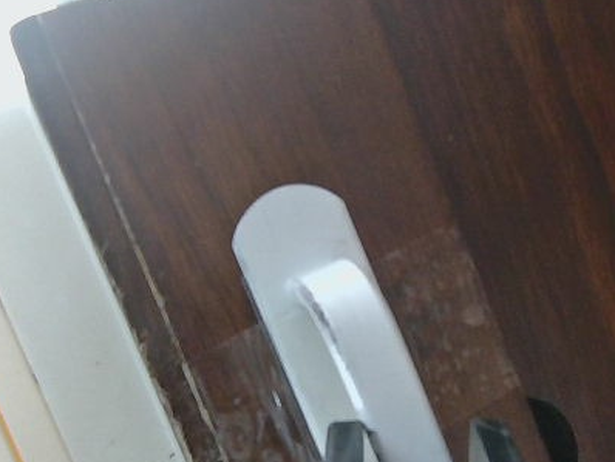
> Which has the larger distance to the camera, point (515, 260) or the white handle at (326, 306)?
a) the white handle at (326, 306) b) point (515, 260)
b
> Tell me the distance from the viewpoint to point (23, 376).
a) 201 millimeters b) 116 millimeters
a
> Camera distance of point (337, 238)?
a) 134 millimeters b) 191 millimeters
b
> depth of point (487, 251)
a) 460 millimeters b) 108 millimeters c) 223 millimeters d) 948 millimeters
c
